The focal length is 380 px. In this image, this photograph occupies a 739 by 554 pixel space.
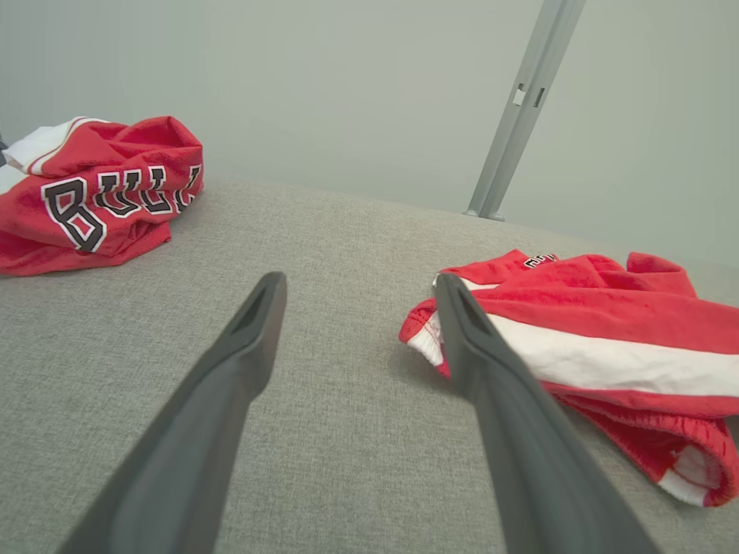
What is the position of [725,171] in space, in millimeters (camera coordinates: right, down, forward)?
(724, -214, 762)

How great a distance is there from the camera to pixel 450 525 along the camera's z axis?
0.172 metres

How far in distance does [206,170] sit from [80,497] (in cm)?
61.1

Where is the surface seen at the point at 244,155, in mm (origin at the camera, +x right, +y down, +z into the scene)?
(-225, -219, 655)

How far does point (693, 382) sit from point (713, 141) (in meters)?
0.792

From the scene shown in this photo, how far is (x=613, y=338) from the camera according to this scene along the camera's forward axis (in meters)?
0.220

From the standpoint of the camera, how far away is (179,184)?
277 millimetres

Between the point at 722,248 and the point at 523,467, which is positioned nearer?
the point at 523,467

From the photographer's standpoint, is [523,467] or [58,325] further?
[58,325]

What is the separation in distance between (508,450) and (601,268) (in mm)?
264

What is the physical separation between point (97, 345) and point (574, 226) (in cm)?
85.0

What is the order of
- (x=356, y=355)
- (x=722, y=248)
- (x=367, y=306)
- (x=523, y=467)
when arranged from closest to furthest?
(x=523, y=467) → (x=356, y=355) → (x=367, y=306) → (x=722, y=248)

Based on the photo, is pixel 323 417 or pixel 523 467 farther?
pixel 323 417

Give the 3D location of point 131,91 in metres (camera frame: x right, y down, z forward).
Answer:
(-0.392, -0.307, 0.576)

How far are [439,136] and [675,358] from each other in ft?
1.813

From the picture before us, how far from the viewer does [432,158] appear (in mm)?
692

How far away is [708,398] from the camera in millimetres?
197

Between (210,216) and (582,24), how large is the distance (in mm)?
670

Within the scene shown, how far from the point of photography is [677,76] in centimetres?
65.6

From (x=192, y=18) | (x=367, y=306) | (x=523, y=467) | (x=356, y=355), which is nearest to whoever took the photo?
(x=523, y=467)

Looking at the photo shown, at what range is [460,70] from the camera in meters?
0.618

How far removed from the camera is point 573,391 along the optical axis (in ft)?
0.700

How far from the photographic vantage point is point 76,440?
0.164m
